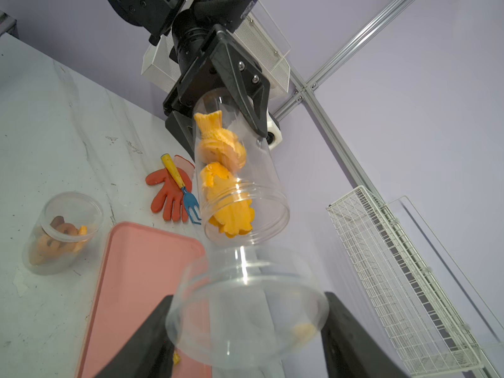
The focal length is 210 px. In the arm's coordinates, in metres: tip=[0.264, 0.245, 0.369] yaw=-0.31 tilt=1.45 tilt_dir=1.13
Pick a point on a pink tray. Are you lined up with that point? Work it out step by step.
Pink tray: pixel (147, 255)
Spot straight below the gripper: (247, 305)
Gap right in the picture ≈ 0.053 m, ignoring height (the point only appears left of the landing spot because of the viewpoint)
Gap up in the picture ≈ 0.221 m
Picture right, in the arm's axes = (cos(yaw), sin(yaw)) = (cos(-0.31), sin(-0.31)) = (0.952, -0.305)
Picture up, in the arm's axes = (-sin(yaw), cos(yaw)) = (0.305, 0.952)
Move = gap right · picture right + gap up · picture up = 0.053 · (0.952, -0.305) + 0.221 · (0.305, 0.952) = (0.118, 0.194) m
New position = tip + move = (0.264, 0.245) + (0.118, 0.194) = (0.382, 0.439) m
Distance to move = √(0.118² + 0.194²) = 0.227 m
Lined up (within 0.02 m)? 0.227 ≥ 0.02, so no
